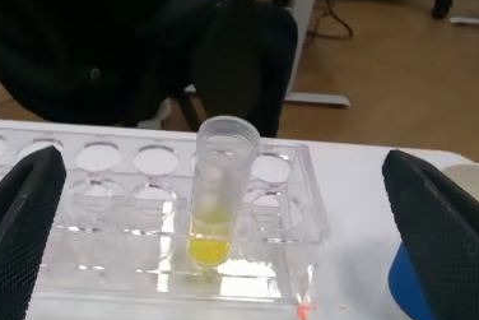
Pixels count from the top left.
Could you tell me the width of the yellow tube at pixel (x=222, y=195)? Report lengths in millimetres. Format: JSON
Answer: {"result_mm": 26}
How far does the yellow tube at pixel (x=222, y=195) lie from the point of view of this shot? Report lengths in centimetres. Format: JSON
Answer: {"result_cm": 21.2}
